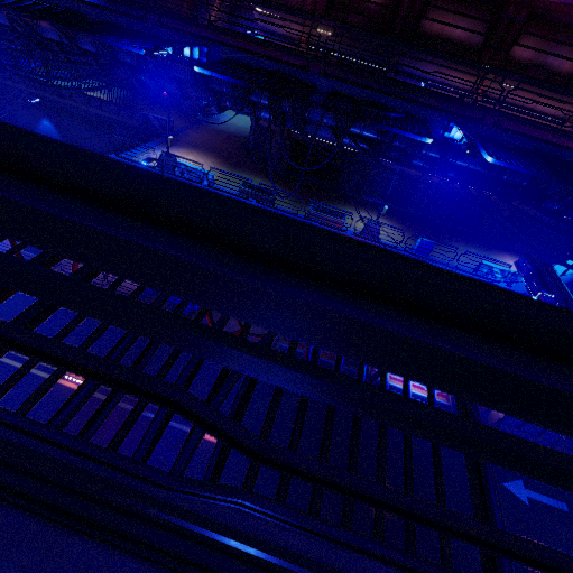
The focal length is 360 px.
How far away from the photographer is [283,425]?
16022 mm

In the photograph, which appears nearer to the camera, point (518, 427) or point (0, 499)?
point (0, 499)

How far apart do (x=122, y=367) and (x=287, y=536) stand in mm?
1037

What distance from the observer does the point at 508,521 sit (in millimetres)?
15108

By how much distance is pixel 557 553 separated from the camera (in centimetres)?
62

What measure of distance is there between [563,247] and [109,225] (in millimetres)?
30189

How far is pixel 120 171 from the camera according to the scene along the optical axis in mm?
382

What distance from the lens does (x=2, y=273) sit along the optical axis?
52 centimetres

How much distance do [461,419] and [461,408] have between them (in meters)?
2.27

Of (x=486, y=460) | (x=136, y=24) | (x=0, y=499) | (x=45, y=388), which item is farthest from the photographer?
(x=136, y=24)

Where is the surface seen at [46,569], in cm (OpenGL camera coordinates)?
(-72, -84, -107)

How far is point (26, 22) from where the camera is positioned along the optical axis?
12168mm

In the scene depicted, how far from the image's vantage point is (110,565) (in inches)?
43.6

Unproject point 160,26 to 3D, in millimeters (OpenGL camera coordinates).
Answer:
(-3843, 7949, -10866)

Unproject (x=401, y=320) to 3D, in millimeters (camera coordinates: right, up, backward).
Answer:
(113, -33, -354)

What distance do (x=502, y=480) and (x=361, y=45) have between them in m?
22.9

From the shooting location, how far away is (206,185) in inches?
838

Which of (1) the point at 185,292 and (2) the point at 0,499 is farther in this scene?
(2) the point at 0,499

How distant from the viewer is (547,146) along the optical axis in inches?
401

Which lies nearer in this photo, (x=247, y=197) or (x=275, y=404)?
(x=275, y=404)

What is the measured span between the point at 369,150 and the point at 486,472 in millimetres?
13304

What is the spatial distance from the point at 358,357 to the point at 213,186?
22.3 meters

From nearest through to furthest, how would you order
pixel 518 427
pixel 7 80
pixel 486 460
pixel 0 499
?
pixel 486 460 < pixel 0 499 < pixel 518 427 < pixel 7 80
